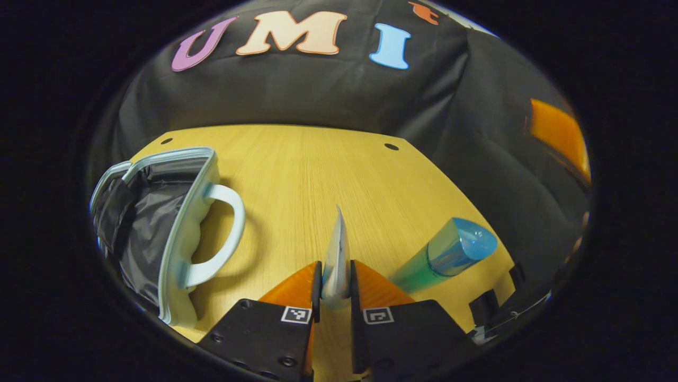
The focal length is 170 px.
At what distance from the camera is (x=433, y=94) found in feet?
1.604

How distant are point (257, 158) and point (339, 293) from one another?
0.339 meters

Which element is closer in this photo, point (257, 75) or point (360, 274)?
point (360, 274)

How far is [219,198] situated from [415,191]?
1.216 ft

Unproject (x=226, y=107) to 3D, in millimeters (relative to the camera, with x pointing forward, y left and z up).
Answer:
(424, 391, 343)

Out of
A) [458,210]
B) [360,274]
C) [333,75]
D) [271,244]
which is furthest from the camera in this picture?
[333,75]

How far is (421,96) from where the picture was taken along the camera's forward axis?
0.495 m

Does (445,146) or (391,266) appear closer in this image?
(391,266)

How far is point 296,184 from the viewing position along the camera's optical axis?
28.9cm

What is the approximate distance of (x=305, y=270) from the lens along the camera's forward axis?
0.117 m

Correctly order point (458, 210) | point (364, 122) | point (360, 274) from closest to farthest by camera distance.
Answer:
point (360, 274) → point (458, 210) → point (364, 122)

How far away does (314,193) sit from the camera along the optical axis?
280 millimetres

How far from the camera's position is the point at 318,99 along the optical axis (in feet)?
1.576

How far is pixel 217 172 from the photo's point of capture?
8.31 inches

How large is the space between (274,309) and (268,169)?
29.4 cm

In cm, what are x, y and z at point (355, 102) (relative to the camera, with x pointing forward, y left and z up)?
(50.9, -6.0, 36.5)

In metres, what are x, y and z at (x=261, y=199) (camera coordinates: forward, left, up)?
(0.243, 0.118, -0.009)

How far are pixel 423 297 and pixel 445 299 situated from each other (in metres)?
0.042

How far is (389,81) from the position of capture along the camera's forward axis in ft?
1.473

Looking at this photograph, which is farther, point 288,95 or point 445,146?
point 445,146

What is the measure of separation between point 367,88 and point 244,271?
2.100 feet

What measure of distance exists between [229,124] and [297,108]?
266 mm

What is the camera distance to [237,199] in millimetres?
169
